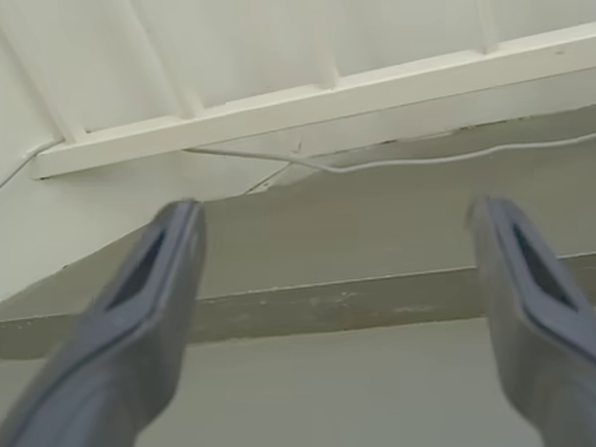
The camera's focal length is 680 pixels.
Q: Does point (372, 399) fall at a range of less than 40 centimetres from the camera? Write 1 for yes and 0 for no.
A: 0
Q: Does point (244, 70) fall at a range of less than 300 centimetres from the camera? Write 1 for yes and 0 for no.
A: 1
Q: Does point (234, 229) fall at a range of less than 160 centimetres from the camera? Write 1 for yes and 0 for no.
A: 1
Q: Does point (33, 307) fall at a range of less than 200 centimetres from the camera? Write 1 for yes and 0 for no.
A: 1
